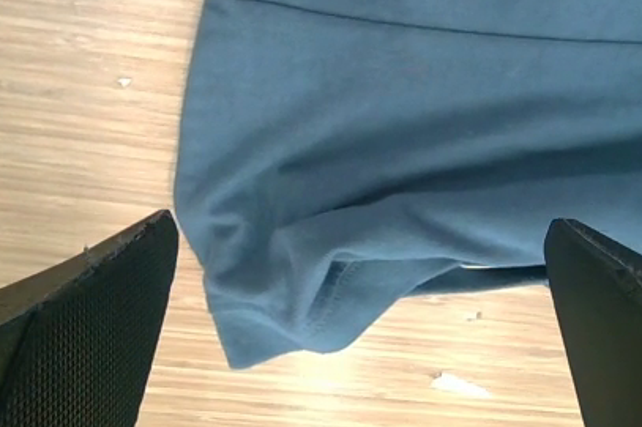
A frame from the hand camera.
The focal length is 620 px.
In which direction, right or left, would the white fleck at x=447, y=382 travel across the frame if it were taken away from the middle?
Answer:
right
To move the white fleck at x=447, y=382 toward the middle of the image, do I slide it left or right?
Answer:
left
